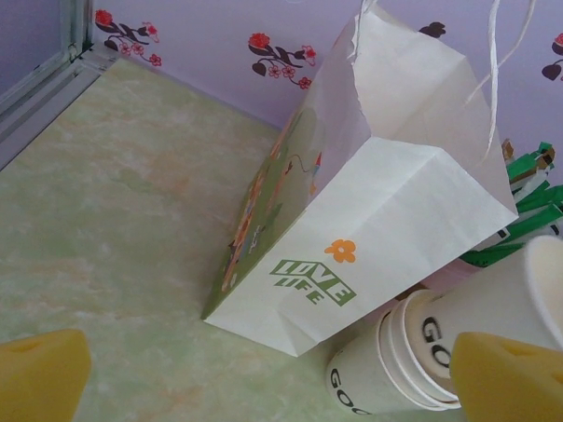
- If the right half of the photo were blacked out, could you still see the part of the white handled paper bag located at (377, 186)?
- no
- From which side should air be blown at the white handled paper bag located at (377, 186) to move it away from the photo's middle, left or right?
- left
